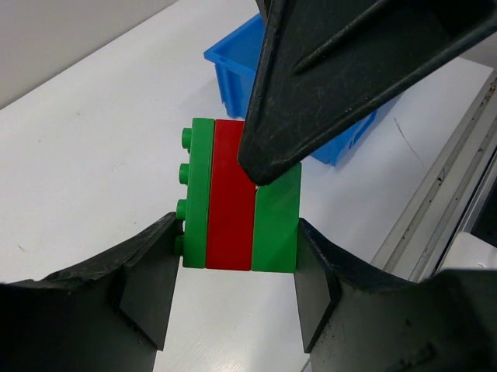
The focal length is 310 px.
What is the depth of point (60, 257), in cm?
40.6
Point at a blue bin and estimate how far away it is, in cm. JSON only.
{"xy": [234, 69], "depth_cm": 42.0}
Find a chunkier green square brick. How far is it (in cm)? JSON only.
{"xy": [278, 198], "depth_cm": 13.5}
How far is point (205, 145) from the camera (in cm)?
13.5
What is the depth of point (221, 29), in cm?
67.2
